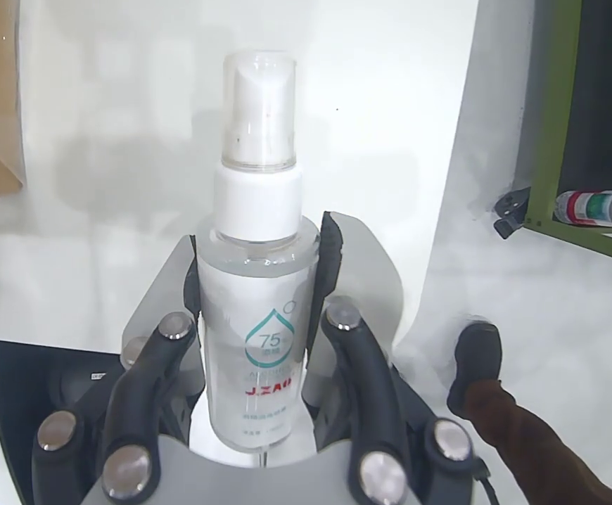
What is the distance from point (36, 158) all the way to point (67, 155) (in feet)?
0.061

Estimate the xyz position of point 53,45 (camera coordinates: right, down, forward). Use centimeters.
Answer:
(-12.7, -10.5, 14.8)

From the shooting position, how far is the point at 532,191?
0.728 m

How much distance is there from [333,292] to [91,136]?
15.4 centimetres

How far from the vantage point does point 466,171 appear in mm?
809

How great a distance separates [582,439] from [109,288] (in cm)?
139.5

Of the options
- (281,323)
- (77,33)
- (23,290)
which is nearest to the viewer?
(281,323)

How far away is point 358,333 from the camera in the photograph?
8.6 cm

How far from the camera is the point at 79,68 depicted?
153 millimetres

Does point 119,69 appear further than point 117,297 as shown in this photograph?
No

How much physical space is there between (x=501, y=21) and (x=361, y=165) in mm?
800

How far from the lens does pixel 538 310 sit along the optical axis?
924mm

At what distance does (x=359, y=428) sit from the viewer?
6.8 cm

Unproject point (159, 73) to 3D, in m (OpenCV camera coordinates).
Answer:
(-0.073, -0.089, 0.156)

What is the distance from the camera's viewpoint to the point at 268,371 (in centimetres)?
11.3

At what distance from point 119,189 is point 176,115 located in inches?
2.01

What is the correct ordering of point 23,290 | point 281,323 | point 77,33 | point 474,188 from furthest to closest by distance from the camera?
point 474,188
point 23,290
point 77,33
point 281,323

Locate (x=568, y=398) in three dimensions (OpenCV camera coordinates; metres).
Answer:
(0.740, 0.415, 1.011)

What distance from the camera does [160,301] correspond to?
3.68 inches

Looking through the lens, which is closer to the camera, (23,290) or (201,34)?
(201,34)

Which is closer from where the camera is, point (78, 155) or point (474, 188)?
point (78, 155)

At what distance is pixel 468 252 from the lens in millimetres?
866

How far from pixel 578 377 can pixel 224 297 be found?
1.231 m
